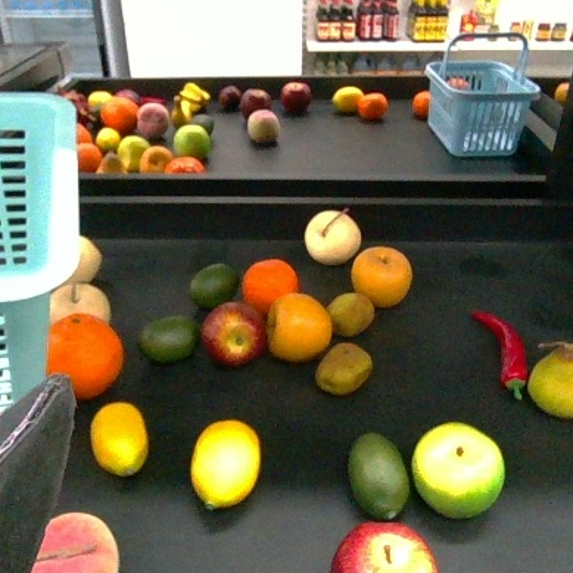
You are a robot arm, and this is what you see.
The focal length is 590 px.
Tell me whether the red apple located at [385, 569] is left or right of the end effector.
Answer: Easy: right.
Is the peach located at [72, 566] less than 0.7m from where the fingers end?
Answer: yes
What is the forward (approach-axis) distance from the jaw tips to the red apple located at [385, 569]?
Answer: About 20.1cm, forward only.
